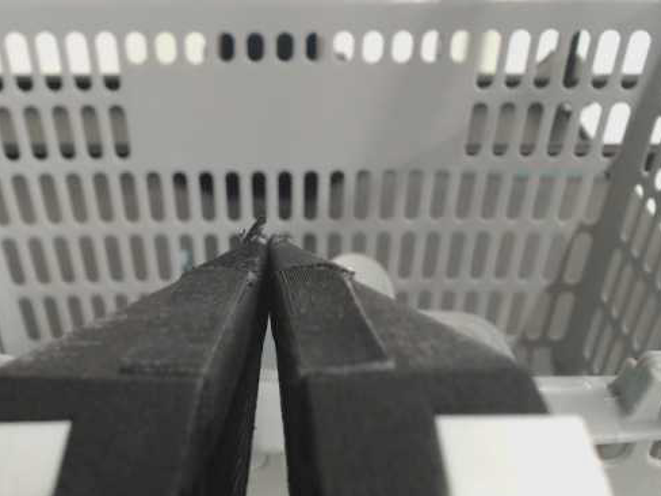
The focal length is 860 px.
How far into the scene is the surface at (x=396, y=3), counting from the camera in mm? Reply in plain English.
Answer:
The estimated depth of the surface at (x=396, y=3) from the camera is 430 mm.
If you stretched a string from the surface at (x=172, y=79) straight to the surface at (x=214, y=26), how long would it be in mm? Reply in plain English.
Answer:
The surface at (x=214, y=26) lies at a distance from the surface at (x=172, y=79) of about 45 mm.
Does the camera see the surface at (x=172, y=79) from a shorter distance than the surface at (x=587, y=320)?
Answer:
Yes
what is distance of the surface at (x=401, y=88) to the camera
Measure in mm. Reply in plain English.
Answer:
Along the camera's viewing axis, the surface at (x=401, y=88) is 481 mm out.
What's the depth to the surface at (x=222, y=107) in mm? Reply in plain English.
Answer:
The surface at (x=222, y=107) has a depth from the camera of 476 mm.
From where this photo was taken, how far away is the surface at (x=214, y=26) in mm? Reply in plain English.
Answer:
The distance between the lens and the surface at (x=214, y=26) is 433 mm.
Report the depth value at the surface at (x=573, y=10). Measure in mm. Reply in plain English.
Answer:
The range from the camera to the surface at (x=573, y=10) is 444 mm.
What's the straight distance from the surface at (x=222, y=107) over to the surface at (x=573, y=10) in mm? Reply in plain English.
Answer:
The Euclidean distance from the surface at (x=222, y=107) to the surface at (x=573, y=10) measures 192 mm.
